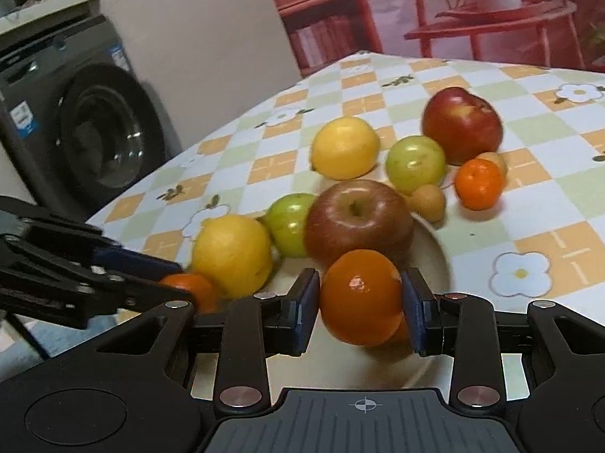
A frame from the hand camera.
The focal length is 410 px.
Is a right pan the correct fix for the dark apple at (461,121) being off-centre? -> yes
From the camera's view, would pushing the lemon at (344,150) on its left side make it slide toward the dark apple at (461,121)? -> yes
